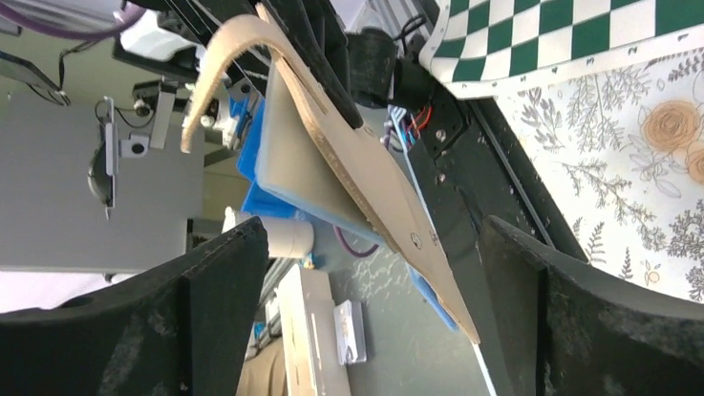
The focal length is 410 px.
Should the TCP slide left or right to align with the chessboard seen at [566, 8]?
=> Right.
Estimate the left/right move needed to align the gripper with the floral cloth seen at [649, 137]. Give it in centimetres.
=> Right by 22.0 centimetres.
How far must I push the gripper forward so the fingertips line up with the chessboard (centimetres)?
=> About 30.7 centimetres.
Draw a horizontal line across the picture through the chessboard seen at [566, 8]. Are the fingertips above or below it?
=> Below.
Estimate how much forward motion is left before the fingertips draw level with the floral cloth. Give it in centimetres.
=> About 15.0 centimetres.
